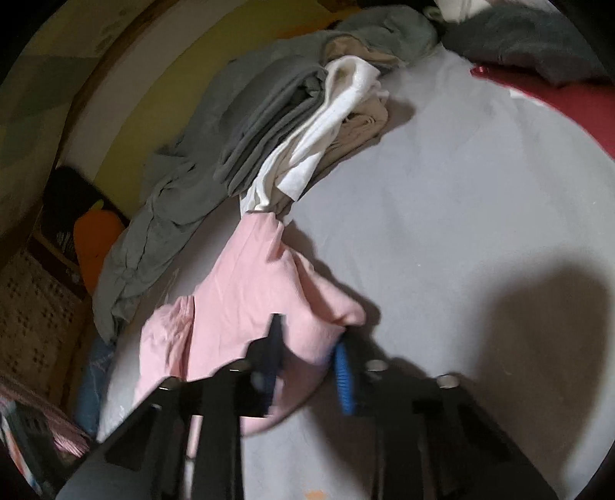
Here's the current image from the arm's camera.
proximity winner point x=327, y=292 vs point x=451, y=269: point x=451, y=269
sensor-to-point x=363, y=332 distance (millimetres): 111
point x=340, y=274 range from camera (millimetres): 141
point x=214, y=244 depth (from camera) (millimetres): 363
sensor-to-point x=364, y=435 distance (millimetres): 82
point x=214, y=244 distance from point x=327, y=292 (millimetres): 295
